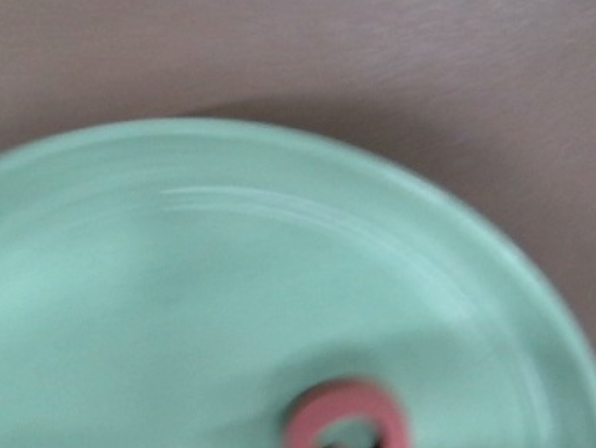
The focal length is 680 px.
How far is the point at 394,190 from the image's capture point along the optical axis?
0.465 feet

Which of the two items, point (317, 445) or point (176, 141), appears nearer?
point (176, 141)

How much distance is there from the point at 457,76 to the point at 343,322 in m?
0.064

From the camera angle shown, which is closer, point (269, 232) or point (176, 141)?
point (176, 141)

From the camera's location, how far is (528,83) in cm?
16.0

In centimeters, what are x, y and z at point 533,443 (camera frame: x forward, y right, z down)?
(16.6, 6.0, 5.6)

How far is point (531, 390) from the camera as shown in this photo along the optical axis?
0.530 ft

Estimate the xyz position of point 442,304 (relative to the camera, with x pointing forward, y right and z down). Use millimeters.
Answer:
(162, 35, 20)

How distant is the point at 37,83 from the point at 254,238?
0.062m

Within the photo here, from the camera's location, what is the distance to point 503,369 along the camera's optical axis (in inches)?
6.43

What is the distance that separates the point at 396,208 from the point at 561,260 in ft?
0.167

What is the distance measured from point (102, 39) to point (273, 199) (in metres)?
0.053

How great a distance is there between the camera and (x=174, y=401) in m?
0.174

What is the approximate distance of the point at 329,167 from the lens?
0.142 meters

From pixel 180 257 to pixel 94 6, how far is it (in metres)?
0.060

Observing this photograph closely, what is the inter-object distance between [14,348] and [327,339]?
0.079 m

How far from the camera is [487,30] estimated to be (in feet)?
0.519

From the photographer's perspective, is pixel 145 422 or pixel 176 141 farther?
pixel 145 422

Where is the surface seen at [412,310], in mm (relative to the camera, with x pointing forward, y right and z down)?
(164, 28, 21)

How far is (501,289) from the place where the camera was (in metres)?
0.150

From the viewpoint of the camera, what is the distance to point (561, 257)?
0.550 feet
